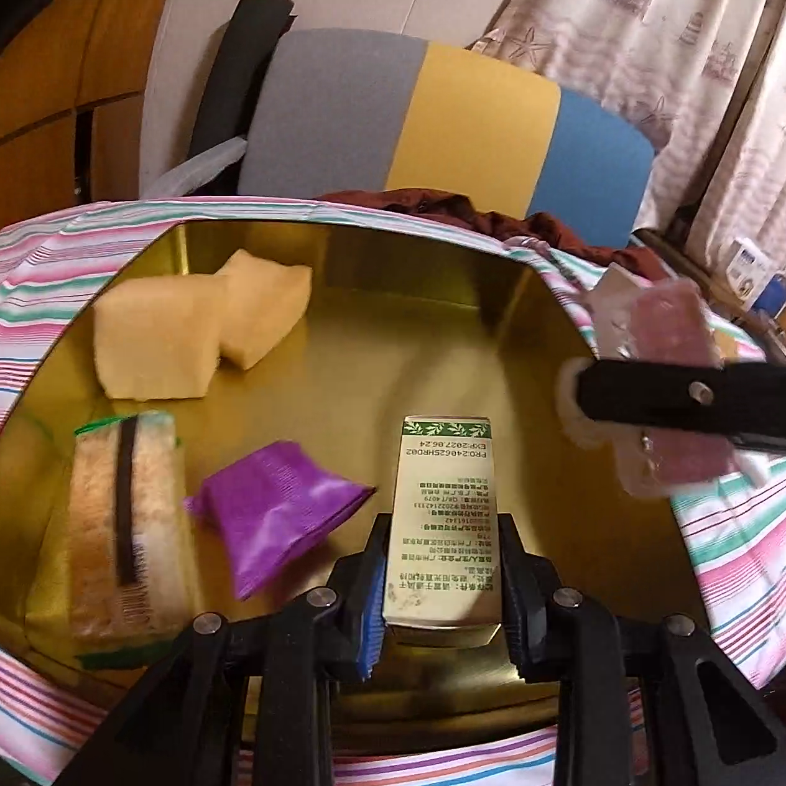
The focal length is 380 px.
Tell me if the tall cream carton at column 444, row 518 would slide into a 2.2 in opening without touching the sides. yes
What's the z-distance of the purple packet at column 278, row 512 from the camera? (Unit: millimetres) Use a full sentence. The purple packet at column 278, row 512 has a depth from the camera of 105 mm.
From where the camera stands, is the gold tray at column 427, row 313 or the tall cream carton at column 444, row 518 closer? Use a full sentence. Of the gold tray at column 427, row 313 and the tall cream carton at column 444, row 518, nearest the camera position is the tall cream carton.
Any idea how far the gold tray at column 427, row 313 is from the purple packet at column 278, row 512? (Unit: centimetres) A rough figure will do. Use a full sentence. The purple packet at column 278, row 512 lies at a distance from the gold tray at column 427, row 313 of about 21 cm.
